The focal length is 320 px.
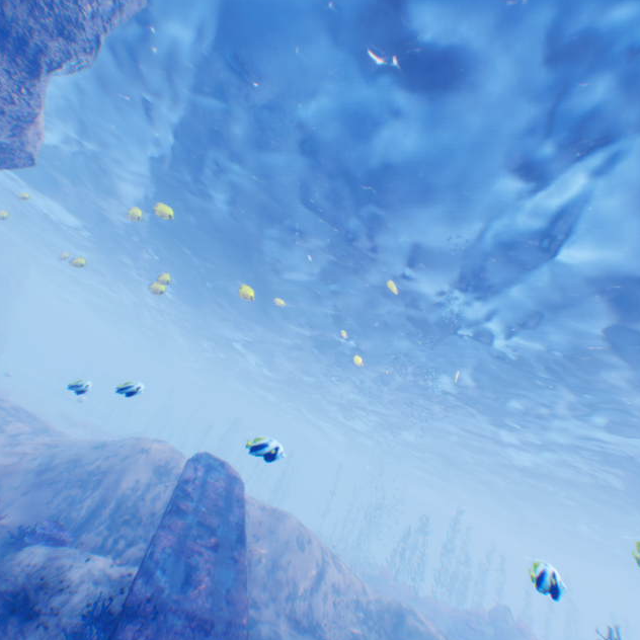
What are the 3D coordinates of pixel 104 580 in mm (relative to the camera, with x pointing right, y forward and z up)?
(-4539, 6830, -5498)

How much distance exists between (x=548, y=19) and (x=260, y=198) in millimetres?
9612

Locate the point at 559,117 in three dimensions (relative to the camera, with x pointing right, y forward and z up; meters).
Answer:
(5.01, 6.79, 4.23)

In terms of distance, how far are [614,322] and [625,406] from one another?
234 inches

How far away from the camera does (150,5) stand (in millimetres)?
8530

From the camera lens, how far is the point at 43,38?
6596mm

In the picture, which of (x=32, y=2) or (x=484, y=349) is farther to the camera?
(x=484, y=349)

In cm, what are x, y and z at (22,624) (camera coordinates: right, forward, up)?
(-529, 577, -542)

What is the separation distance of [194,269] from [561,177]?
19611 mm

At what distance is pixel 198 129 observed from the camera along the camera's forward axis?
11.3m

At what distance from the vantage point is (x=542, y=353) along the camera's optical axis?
1323 cm

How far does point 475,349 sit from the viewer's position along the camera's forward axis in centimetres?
1504

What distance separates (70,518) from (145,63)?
43.8 feet

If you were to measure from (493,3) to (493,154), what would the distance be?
2.87 metres

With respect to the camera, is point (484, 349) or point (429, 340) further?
point (429, 340)

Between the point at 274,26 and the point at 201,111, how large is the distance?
13.5 feet

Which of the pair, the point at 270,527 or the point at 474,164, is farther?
the point at 270,527

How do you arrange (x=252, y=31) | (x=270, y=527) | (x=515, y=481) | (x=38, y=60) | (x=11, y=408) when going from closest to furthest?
(x=38, y=60), (x=252, y=31), (x=270, y=527), (x=11, y=408), (x=515, y=481)

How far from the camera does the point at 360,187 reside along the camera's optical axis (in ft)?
34.1

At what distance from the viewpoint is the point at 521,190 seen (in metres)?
8.33

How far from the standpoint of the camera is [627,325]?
1031cm

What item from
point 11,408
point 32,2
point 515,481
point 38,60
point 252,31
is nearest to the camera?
point 32,2

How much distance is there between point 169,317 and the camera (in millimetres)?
34650
